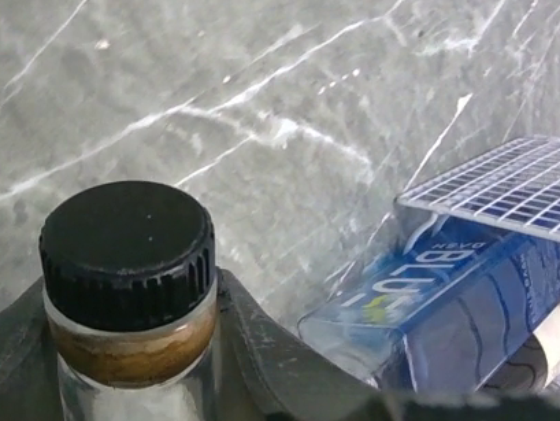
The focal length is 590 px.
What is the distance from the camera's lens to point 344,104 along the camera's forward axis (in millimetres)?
312

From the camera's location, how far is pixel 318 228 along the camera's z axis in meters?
0.321

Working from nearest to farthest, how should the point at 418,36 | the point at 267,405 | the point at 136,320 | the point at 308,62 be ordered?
the point at 267,405 → the point at 136,320 → the point at 308,62 → the point at 418,36

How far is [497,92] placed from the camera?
46.5 cm

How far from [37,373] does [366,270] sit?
29.9 centimetres

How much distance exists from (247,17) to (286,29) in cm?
2.7

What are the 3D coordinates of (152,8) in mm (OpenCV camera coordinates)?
(-45, -71, 204)

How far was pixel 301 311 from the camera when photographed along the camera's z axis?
1.077ft

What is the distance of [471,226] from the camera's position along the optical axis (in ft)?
1.322

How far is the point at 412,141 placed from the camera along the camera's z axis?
0.380 metres

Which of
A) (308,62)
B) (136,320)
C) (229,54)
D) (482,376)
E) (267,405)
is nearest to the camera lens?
(267,405)

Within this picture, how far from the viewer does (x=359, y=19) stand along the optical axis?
0.305 metres

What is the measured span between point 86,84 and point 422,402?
0.178 m

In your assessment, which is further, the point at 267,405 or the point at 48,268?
the point at 48,268

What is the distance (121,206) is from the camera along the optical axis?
0.112 m

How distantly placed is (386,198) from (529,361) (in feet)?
0.520

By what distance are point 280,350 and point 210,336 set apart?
2.7 centimetres

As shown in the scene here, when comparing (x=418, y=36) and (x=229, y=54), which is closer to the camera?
(x=229, y=54)

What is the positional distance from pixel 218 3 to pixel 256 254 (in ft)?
0.381

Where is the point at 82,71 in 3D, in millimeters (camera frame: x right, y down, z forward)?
(-65, -46, 187)

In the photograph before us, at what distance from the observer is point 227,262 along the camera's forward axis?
0.885 ft

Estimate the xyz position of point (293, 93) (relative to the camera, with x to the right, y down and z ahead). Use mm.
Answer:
(5, -54, 277)

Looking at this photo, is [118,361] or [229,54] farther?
[229,54]
